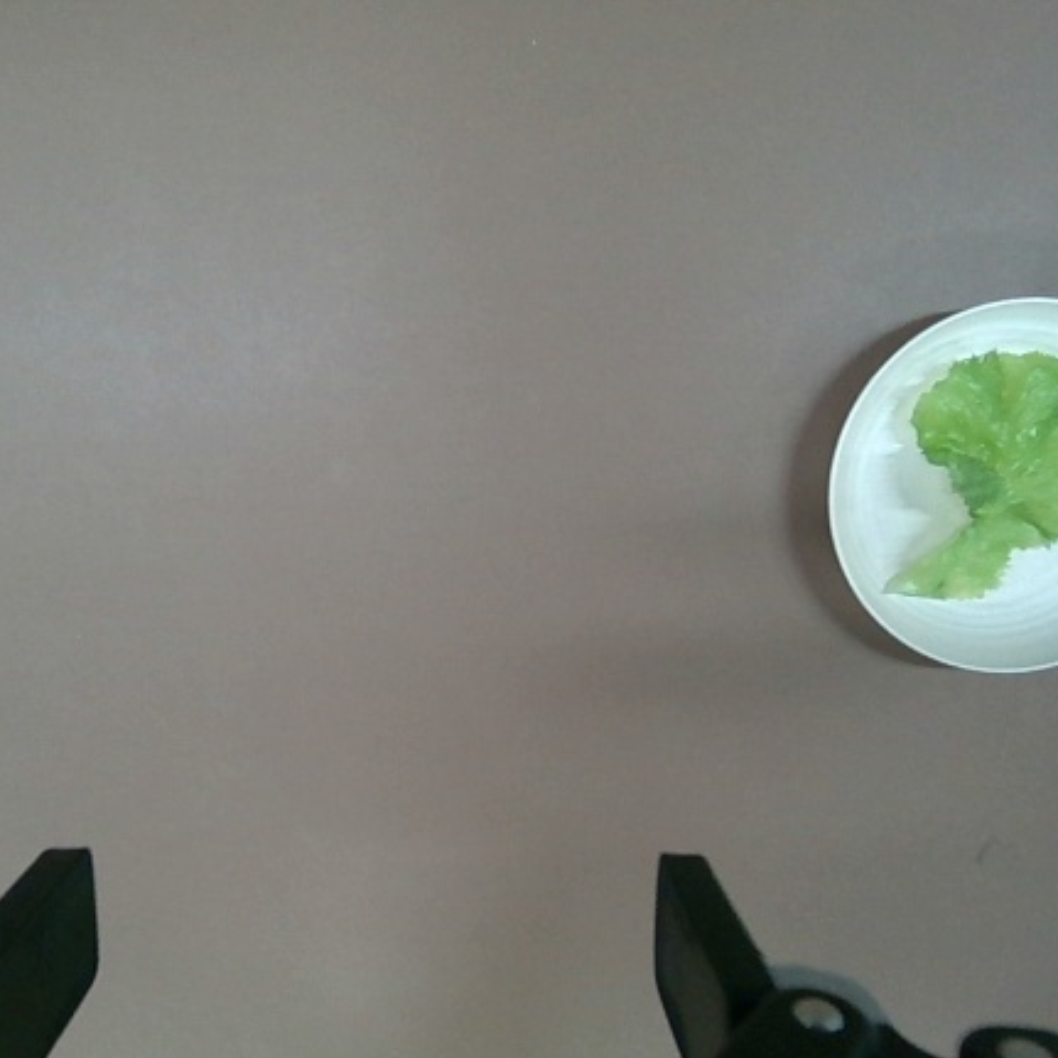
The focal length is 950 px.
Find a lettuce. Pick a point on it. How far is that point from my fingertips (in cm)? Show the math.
Where the fingertips would meet: at (375, 907), depth ≈ 16.4 cm
Lettuce: at (1024, 450), depth ≈ 57.4 cm
Forward = object depth - fingertip depth = 57.4 - 16.4 = 41.0 cm
Right of the fingertips ≈ 36.9 cm
Down from the fingertips ≈ -12.2 cm
Total distance = √(forward² + right² + down²) = √(41.0² + 36.9² + (-12.2)²) = 56.5 cm
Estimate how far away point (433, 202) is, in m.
0.58
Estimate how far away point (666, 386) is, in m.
0.59
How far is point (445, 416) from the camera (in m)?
0.60
